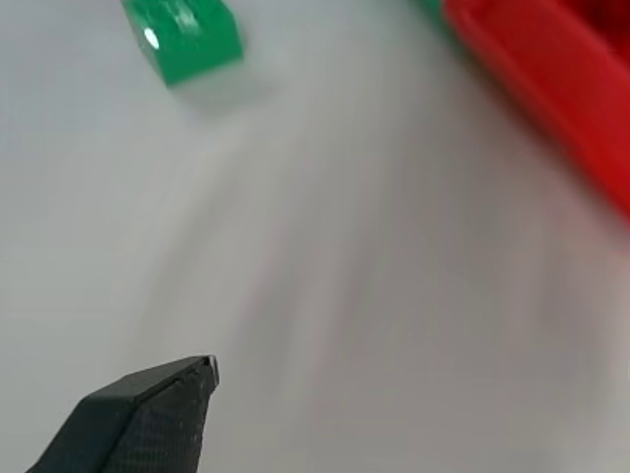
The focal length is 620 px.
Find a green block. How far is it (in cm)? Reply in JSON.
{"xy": [184, 28], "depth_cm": 21.3}
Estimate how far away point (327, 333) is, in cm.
18.6
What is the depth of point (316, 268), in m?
0.197
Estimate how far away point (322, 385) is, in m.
0.177
